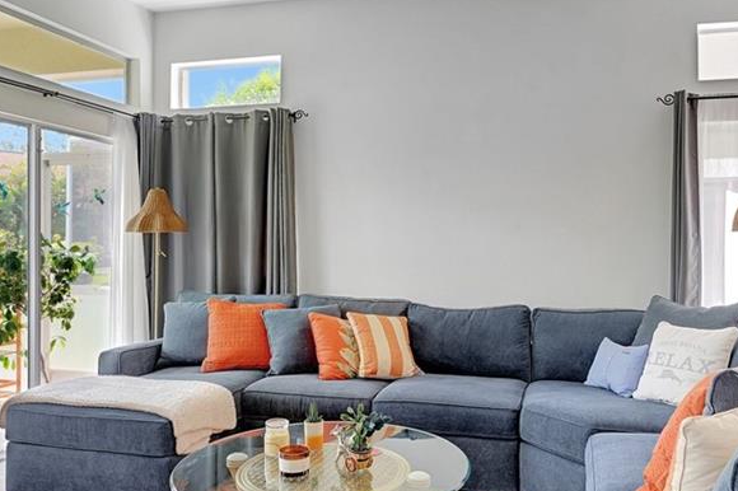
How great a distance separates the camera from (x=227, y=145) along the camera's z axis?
4.86m

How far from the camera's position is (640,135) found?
4.12 meters

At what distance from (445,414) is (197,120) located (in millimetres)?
2927

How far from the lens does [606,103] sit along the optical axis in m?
4.19

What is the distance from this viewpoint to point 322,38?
4.80 metres

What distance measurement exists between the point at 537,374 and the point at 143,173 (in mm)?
3114

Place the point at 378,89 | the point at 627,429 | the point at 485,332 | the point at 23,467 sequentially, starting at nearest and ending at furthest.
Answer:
the point at 627,429
the point at 23,467
the point at 485,332
the point at 378,89

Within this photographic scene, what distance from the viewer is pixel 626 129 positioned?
4.15 m

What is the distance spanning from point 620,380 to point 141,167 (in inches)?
141

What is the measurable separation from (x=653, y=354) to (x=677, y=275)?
44.2 inches

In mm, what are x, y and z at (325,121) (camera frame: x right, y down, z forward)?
(-293, -862, 4783)

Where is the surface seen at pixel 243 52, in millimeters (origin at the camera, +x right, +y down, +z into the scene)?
(-883, -1376, 4978)

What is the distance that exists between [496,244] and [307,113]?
5.35 feet

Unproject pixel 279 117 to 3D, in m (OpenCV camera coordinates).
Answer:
(-0.60, -0.87, 4.73)

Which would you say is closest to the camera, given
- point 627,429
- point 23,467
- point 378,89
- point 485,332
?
point 627,429

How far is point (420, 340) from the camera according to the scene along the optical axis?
3861mm

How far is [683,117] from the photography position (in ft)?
12.9

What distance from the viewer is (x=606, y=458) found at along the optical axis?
7.26 feet

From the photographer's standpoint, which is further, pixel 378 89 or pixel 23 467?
pixel 378 89

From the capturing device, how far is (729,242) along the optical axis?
3.93 metres

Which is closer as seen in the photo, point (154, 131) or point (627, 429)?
point (627, 429)

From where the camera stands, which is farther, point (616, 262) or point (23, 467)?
point (616, 262)

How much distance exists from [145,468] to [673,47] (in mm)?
3775
